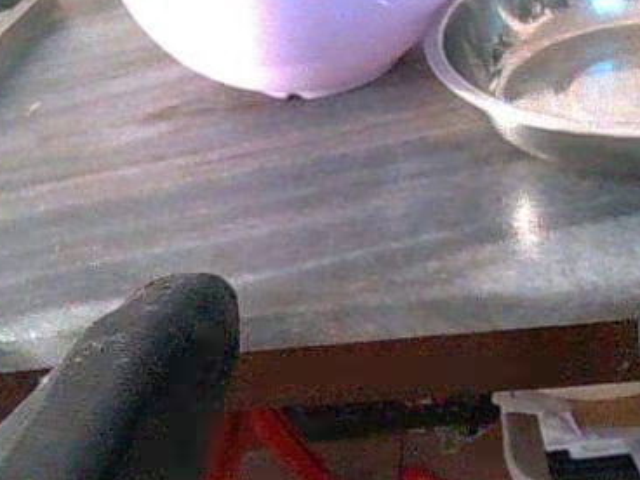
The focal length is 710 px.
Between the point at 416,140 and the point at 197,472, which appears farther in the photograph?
the point at 416,140

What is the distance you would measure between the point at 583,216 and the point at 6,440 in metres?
0.160

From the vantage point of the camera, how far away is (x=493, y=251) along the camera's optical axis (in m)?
0.186

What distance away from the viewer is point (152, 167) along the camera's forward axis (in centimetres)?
26.5

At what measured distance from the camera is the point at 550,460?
62.7 centimetres

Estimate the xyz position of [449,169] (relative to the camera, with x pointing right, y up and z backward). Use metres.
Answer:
(0.041, 0.022, -0.218)

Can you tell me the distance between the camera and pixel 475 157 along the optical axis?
219 mm

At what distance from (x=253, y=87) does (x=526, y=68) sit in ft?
0.317

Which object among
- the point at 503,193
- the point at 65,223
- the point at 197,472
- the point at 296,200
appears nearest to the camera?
the point at 197,472

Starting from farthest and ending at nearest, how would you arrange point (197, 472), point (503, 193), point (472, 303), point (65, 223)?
point (65, 223) > point (503, 193) > point (472, 303) > point (197, 472)

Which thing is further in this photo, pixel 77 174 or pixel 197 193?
pixel 77 174

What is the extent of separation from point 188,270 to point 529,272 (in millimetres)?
98

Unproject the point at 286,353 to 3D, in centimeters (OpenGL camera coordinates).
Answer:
(-0.9, -3.2, -20.0)

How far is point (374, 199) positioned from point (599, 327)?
0.077 m

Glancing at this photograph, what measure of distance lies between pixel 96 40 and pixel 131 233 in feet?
0.621

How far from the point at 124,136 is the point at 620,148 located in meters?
0.194

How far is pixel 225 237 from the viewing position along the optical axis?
220 millimetres

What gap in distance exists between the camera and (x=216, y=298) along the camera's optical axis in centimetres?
9.7

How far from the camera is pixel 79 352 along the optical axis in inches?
3.03

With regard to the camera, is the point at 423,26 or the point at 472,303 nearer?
the point at 472,303

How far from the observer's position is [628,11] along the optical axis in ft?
0.809

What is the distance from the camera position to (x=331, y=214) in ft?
0.706

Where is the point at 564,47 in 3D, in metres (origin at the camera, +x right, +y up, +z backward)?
(0.087, 0.069, -0.246)
